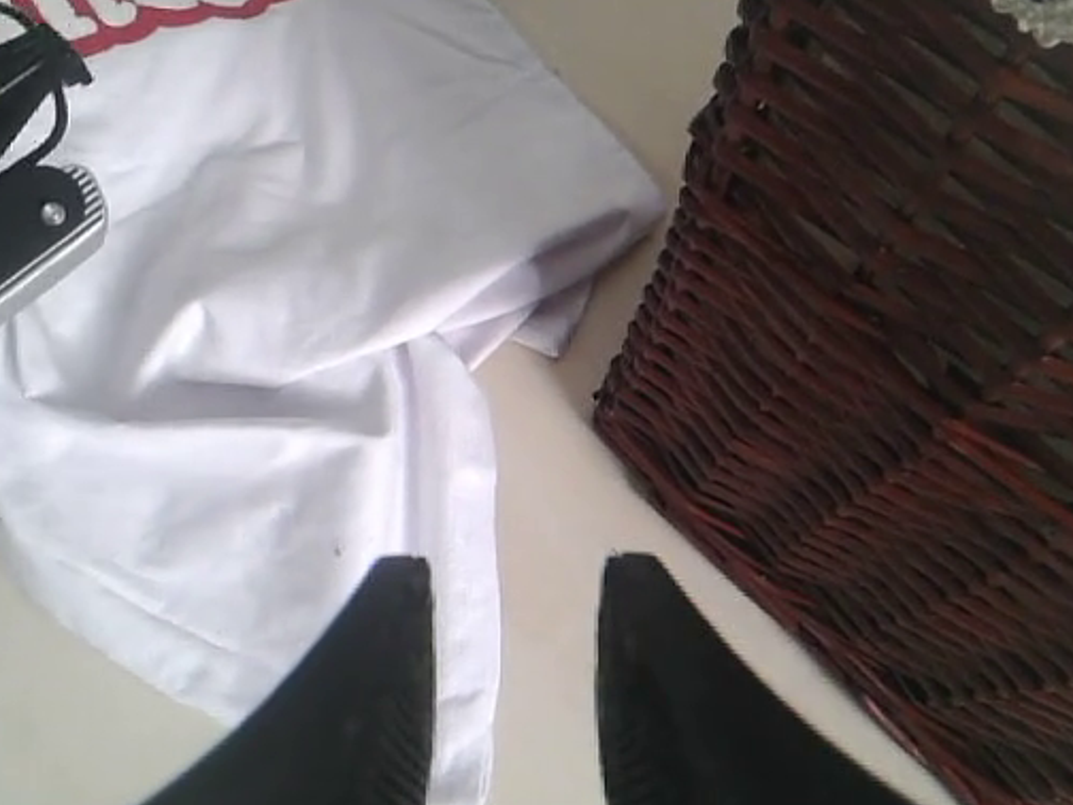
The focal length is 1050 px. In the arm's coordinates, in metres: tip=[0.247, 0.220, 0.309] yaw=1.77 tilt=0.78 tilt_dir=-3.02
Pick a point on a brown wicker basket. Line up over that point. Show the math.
Brown wicker basket: pixel (899, 386)
Spot straight below the gripper: (426, 758)
Gap right in the picture ≈ 0.125 m
Gap up in the picture ≈ 0.093 m
Picture right, in the arm's axes = (cos(yaw), sin(yaw)) = (cos(1.77), sin(1.77)) = (-0.198, 0.980)
Picture up, in the arm's axes = (-sin(yaw), cos(yaw)) = (-0.980, -0.198)
Move = gap right × picture right + gap up × picture up = 0.125 × (-0.198, 0.980) + 0.093 × (-0.980, -0.198) = (-0.116, 0.104) m
Target = tip + move = (0.247, 0.220) + (-0.116, 0.104) = (0.131, 0.324) m
Length of the move = √((-0.116)² + 0.104²) = 0.156 m
Lined up before the move (within 0.02 m)? 0.156 ≥ 0.02, so no
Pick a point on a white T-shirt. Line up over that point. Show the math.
White T-shirt: pixel (354, 184)
Spot straight below the gripper: (426, 758)
Gap right in the picture ≈ -0.046 m
Gap up in the picture ≈ 0.260 m
Picture right, in the arm's axes = (cos(yaw), sin(yaw)) = (cos(1.77), sin(1.77)) = (-0.198, 0.980)
Picture up, in the arm's axes = (-sin(yaw), cos(yaw)) = (-0.980, -0.198)
Move = gap right × picture right + gap up × picture up = -0.046 × (-0.198, 0.980) + 0.260 × (-0.980, -0.198) = (-0.246, -0.097) m
Target = tip + move = (0.247, 0.220) + (-0.246, -0.097) = (0.001, 0.123) m
Length of the move = √((-0.246)² + (-0.097)²) = 0.264 m
Lined up before the move (within 0.02 m)? 0.264 ≥ 0.02, so no
